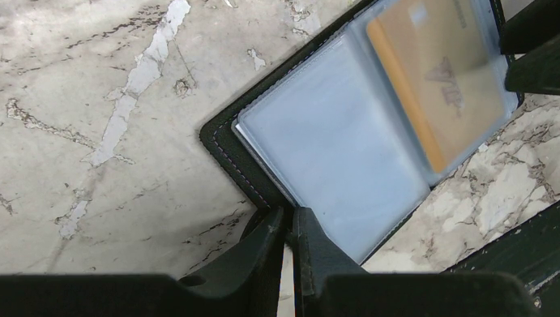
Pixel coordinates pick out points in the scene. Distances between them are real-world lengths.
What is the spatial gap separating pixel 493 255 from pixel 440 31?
165 mm

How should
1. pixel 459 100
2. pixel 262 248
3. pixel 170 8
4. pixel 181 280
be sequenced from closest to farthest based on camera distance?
pixel 181 280 → pixel 262 248 → pixel 170 8 → pixel 459 100

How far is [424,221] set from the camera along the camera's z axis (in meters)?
0.20

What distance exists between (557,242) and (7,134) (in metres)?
0.35

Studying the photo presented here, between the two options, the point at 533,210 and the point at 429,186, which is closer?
the point at 429,186

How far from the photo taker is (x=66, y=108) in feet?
0.38

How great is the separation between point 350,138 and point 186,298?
123 mm

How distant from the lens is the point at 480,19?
16.4 centimetres

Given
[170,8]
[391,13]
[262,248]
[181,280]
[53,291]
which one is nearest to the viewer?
[53,291]

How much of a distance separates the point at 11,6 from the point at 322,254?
0.368 ft

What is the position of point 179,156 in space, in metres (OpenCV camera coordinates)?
(-0.037, 0.000, 0.134)

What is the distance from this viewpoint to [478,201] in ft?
0.69

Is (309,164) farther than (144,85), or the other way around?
(309,164)

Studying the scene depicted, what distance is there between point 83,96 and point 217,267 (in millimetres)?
75

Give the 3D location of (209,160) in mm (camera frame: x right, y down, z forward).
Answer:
(-27, 1, 139)

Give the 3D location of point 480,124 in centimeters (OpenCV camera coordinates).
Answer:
(10.7, -1.8, 17.9)

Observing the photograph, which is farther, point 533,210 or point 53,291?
point 533,210

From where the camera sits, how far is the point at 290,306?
6.72 inches

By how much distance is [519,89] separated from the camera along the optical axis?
142mm

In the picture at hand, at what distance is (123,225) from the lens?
132 millimetres

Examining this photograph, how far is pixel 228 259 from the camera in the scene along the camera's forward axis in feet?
0.29

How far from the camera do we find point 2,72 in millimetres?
109

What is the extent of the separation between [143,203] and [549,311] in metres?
0.33
